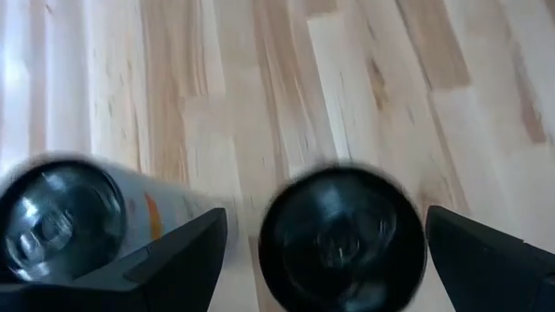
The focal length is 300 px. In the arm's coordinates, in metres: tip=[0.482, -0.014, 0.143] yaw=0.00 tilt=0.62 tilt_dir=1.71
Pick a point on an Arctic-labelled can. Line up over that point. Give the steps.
Arctic-labelled can: at (85, 210)
Going straight down, the gripper lands at: (329, 240)
Gap right in the picture ~ -0.085 m
Gap up in the picture ~ 0.004 m
Picture right, in the arm's axes = (cos(yaw), sin(yaw)) = (cos(0.00), sin(0.00)) = (1.000, 0.000)
Picture up, in the arm's axes = (-sin(yaw), cos(yaw)) = (0.000, 1.000)
Move = gap right * picture right + gap up * picture up = -0.085 * (1.000, 0.000) + 0.004 * (0.000, 1.000) = (-0.085, 0.004) m
Goal = tip + move = (0.482, -0.014) + (-0.085, 0.004) = (0.397, -0.010) m
Length of the move = sqrt((-0.085)**2 + 0.004**2) = 0.085 m
Lined up to begin with (within 0.02 m)? 0.085 >= 0.02, so no
